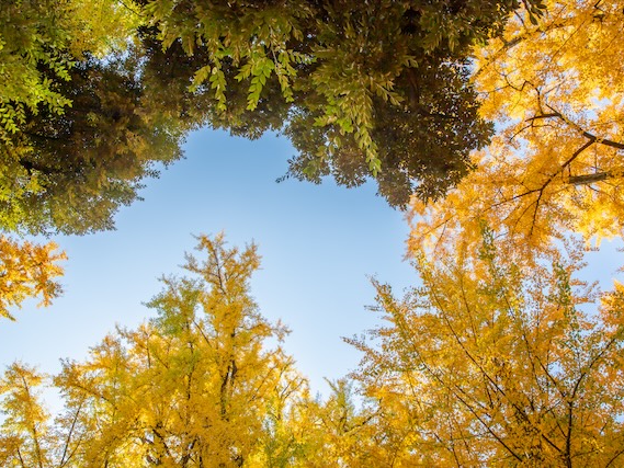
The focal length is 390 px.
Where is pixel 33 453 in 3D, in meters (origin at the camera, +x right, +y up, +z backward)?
(-4.88, -3.85, -6.91)

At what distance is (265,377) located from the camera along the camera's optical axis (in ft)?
24.1

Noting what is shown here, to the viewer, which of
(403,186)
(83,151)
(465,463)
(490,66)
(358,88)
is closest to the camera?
(358,88)

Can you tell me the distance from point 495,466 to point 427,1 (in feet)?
12.7

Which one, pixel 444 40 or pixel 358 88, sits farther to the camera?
pixel 444 40

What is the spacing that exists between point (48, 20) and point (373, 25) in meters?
3.50

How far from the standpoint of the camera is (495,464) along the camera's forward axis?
11.6ft

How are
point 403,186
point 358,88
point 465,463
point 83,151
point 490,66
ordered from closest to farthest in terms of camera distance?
point 358,88, point 465,463, point 403,186, point 83,151, point 490,66

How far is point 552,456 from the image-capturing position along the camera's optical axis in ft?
10.8

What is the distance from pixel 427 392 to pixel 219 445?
118 inches

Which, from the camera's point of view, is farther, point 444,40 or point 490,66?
point 490,66

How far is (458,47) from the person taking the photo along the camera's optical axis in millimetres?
4053

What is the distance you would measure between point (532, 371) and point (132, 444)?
6.10 metres

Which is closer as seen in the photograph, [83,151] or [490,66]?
[83,151]

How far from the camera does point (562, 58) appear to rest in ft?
22.5

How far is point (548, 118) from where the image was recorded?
7971mm

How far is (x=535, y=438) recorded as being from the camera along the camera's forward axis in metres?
3.28

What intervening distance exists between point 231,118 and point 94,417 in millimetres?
5463

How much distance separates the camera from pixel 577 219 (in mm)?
8512

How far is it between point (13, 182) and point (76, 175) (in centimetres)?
86

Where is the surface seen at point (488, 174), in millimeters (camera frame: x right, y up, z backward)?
(3849, 1290, -8362)

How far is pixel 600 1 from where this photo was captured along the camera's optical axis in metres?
5.86

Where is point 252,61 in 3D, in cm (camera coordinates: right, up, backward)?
(-26, 77, -175)
